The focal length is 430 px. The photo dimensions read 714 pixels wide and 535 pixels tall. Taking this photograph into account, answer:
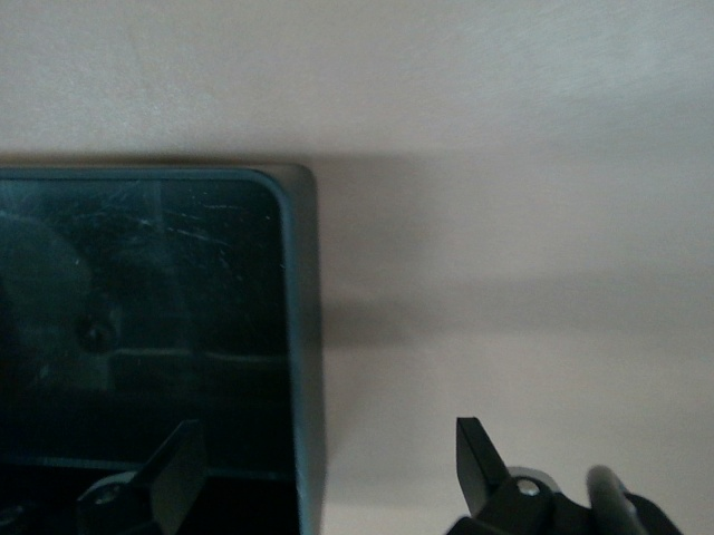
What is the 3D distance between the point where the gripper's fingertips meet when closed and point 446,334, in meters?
0.119

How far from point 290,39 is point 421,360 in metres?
0.195

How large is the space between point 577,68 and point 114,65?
0.233 m

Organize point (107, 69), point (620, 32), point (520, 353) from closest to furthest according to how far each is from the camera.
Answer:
point (620, 32), point (107, 69), point (520, 353)

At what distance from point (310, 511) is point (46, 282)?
204mm

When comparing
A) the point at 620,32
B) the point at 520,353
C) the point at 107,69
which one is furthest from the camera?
the point at 520,353

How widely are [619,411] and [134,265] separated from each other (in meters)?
0.312

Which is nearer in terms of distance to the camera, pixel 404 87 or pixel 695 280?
pixel 404 87

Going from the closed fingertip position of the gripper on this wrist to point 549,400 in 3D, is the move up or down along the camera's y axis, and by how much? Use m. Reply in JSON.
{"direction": "down", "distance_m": 0.024}

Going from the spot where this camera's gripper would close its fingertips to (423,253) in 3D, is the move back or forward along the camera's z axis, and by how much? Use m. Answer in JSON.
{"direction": "forward", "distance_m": 0.082}

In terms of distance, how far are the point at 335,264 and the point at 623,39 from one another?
0.595 ft

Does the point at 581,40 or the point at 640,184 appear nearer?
the point at 581,40

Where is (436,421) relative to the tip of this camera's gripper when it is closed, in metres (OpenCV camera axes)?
(0.062, 0.042, 0.122)

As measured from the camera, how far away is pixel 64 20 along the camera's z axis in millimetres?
217

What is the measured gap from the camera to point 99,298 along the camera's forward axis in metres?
0.258

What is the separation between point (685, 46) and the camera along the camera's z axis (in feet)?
0.660

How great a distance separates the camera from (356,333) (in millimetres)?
267

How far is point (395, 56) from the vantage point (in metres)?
0.212

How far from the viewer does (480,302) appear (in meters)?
0.254

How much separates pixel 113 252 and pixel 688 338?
1.115ft

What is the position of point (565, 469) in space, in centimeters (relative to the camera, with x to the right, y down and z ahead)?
(14.0, 13.7, 29.1)

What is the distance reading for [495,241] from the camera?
24.0 cm

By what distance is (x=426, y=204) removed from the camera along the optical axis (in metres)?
0.236

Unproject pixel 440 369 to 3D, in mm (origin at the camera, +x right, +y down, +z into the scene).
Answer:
(50, 63, 272)

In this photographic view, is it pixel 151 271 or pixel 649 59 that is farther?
pixel 151 271

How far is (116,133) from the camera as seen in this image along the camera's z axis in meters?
0.233

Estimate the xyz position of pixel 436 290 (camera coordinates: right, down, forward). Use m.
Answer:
(0.045, 0.012, 0.253)
